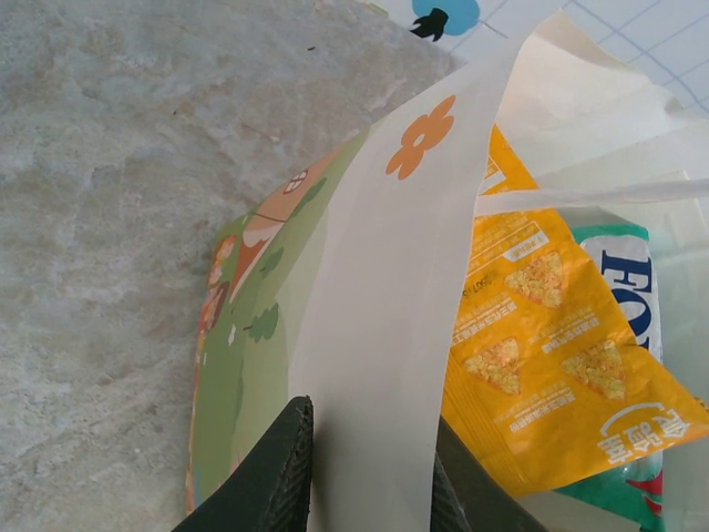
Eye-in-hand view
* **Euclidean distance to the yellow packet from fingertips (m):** 0.091
